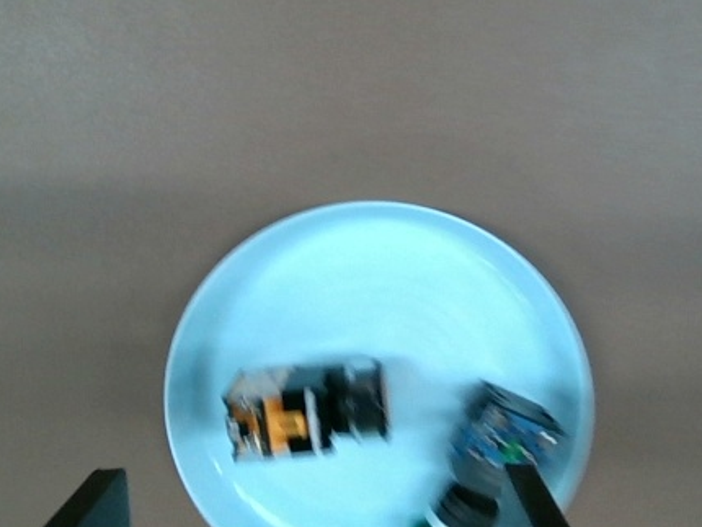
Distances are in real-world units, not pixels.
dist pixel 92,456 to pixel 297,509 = 10.3 cm.
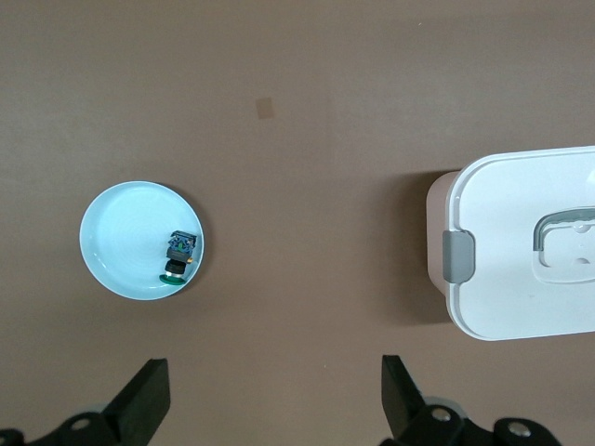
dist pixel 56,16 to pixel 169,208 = 31.4 cm.
